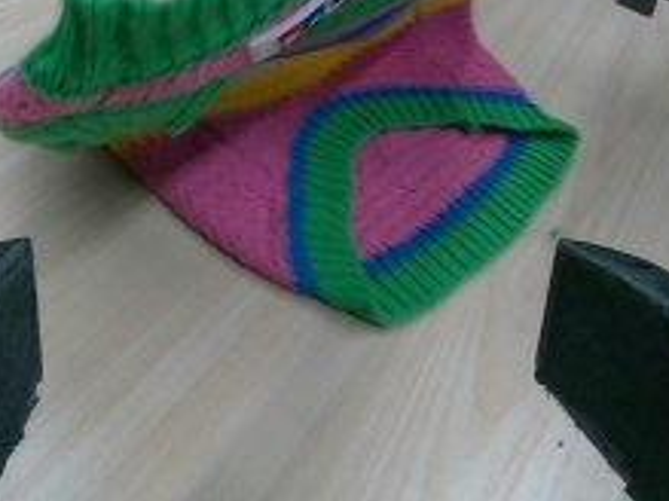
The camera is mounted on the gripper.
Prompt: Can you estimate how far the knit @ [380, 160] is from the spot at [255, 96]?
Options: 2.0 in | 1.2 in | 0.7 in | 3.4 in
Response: 2.0 in

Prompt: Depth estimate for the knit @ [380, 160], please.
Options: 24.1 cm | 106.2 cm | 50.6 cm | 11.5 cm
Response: 24.1 cm

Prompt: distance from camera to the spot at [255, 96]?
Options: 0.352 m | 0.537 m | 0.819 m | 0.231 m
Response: 0.231 m

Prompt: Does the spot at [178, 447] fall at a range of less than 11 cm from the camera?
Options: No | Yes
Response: No

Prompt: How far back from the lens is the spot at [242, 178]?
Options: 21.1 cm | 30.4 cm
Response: 21.1 cm

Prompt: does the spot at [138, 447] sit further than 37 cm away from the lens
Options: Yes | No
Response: No

